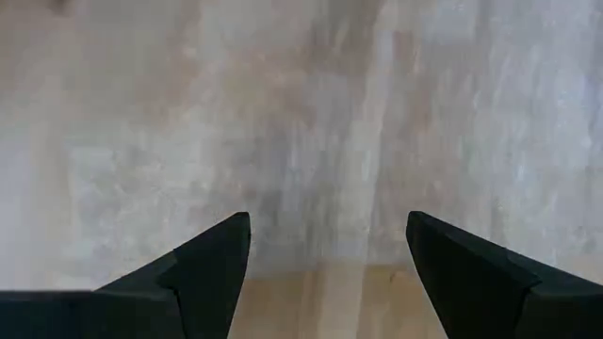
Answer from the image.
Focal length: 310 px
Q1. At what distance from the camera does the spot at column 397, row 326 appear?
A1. About 14.1 centimetres.

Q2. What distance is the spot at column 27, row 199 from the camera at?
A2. About 14.6 centimetres.

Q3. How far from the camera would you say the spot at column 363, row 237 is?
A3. About 14.6 centimetres.

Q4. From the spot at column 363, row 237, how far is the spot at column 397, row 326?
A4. About 4.3 centimetres.

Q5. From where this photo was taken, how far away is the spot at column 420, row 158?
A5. About 15.3 centimetres.

